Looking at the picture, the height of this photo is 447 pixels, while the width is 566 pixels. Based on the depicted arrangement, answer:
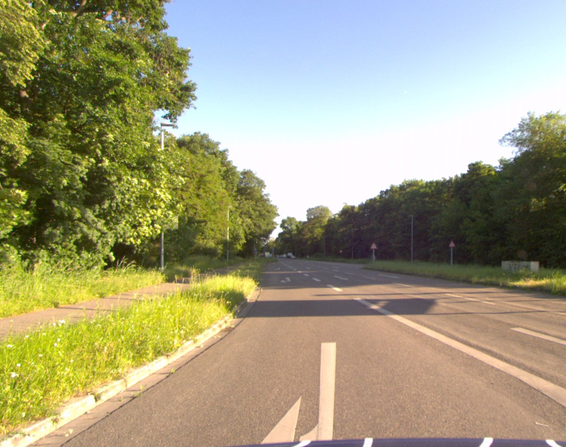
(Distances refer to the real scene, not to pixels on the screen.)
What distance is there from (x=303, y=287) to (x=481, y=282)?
29.6ft

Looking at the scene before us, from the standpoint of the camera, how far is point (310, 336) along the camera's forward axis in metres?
7.25

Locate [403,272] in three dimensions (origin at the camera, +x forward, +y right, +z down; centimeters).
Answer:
(2572, 943, 369)

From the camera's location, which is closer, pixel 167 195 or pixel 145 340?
pixel 145 340

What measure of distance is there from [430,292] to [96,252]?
46.4 feet

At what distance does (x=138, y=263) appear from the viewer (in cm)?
2147

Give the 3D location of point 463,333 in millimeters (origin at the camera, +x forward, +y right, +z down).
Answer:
(6615, 3802, 2298)

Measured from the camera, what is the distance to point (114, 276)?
19328 mm

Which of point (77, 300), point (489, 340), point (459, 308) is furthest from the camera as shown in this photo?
point (77, 300)

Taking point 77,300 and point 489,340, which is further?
point 77,300

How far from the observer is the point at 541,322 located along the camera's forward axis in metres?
6.95

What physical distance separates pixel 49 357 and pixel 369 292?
464 inches

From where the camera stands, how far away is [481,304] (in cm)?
1003

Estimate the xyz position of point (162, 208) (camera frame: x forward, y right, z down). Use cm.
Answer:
(1737, -488, -56)

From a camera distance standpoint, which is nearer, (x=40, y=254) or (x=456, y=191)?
(x=40, y=254)

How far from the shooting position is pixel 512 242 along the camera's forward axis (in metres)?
33.8

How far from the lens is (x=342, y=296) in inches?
535

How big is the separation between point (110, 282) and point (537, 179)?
3580 centimetres

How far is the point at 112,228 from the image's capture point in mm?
17134

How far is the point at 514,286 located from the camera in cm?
1305

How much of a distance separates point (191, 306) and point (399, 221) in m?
59.3

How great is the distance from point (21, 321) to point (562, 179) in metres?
39.3

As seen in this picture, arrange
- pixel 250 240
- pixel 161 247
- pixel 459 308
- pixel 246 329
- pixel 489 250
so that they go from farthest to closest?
pixel 250 240 > pixel 489 250 > pixel 161 247 > pixel 459 308 > pixel 246 329
